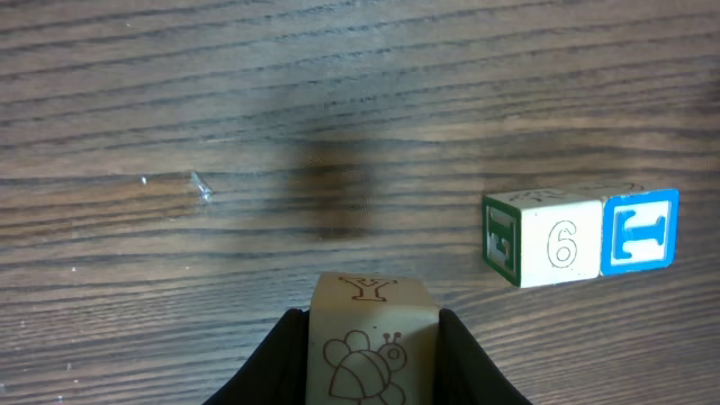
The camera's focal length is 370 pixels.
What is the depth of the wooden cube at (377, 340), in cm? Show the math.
Real size ≈ 2.8 cm
Opposite edges: (308, 338), (434, 343)
Apparent size = √((434 - 308)² + (343 - 338)²) = 126 px
Distance = focal length × real size / apparent size = 370 × 2.8 / 126 = 8.2 cm
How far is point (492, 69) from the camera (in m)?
0.144
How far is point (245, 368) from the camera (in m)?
0.070
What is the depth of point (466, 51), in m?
0.141
